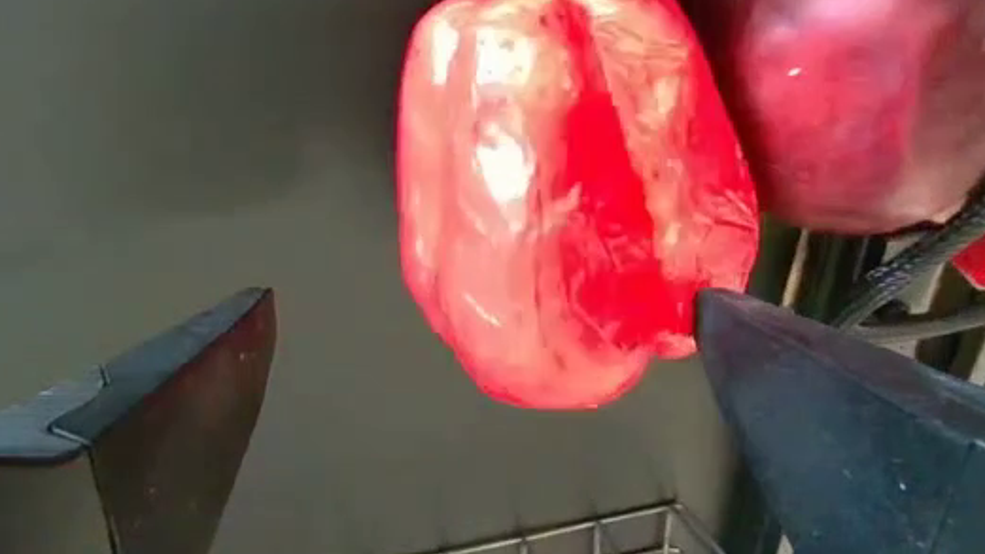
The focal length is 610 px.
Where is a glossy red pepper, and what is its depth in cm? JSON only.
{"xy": [570, 190], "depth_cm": 11.2}
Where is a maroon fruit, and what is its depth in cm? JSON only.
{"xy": [900, 50], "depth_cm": 12.2}
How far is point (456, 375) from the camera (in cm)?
20.6
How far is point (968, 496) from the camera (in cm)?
5.9
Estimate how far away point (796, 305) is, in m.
0.201
